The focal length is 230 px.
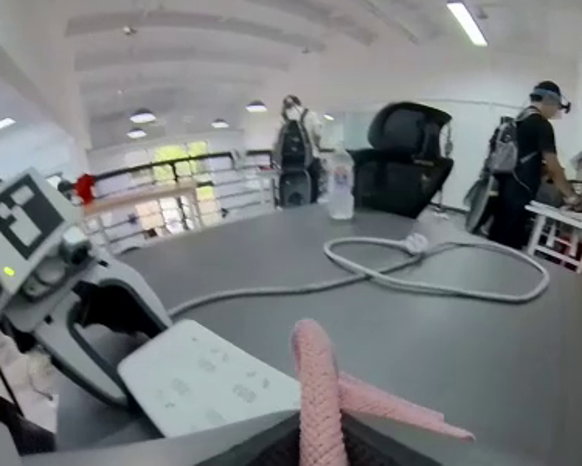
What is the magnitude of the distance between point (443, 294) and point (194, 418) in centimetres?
32.0

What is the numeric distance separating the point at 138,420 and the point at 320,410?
0.169 m

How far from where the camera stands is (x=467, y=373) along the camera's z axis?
0.486ft

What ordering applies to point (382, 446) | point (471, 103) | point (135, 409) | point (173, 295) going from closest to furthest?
point (382, 446) < point (135, 409) < point (173, 295) < point (471, 103)

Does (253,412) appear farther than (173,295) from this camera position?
No

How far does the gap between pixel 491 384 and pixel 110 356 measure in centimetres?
39.1

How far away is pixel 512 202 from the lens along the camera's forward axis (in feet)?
3.973

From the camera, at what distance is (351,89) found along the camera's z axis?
501.2cm

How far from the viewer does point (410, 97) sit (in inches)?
177.19

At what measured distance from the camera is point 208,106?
16.784 ft

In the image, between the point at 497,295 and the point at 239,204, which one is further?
the point at 239,204

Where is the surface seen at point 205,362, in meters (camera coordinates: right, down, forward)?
(-0.070, 0.097, 0.160)

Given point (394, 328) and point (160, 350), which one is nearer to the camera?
point (160, 350)

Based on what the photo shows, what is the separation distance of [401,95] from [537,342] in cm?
581.2

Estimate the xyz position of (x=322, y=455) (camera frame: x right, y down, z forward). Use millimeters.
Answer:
(9, 75, 56)

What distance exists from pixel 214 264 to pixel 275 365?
0.261m

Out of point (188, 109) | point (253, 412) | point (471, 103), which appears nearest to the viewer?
point (253, 412)

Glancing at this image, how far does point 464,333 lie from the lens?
198 mm

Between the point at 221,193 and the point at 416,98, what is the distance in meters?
4.359

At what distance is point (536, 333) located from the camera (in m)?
0.174

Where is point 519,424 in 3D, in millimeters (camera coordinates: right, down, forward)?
(177, 138, 88)

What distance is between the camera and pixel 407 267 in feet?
1.159

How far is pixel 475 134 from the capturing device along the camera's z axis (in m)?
3.765
